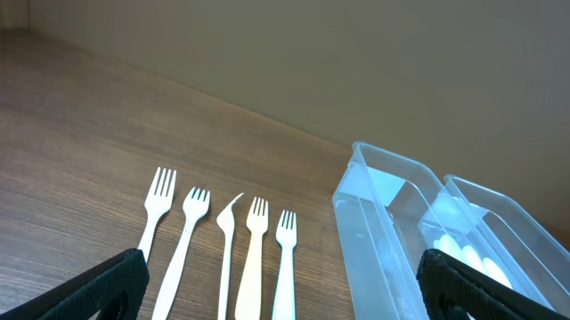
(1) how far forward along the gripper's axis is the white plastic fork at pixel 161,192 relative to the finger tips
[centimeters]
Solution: Approx. 21.2 cm
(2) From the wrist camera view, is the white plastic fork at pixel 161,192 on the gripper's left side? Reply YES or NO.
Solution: YES
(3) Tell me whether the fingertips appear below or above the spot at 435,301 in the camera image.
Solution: Above
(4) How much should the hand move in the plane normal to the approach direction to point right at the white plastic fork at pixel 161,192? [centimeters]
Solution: Left 14.3 cm / down 10.7 cm
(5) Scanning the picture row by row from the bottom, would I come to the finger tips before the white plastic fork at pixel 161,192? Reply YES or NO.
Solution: YES
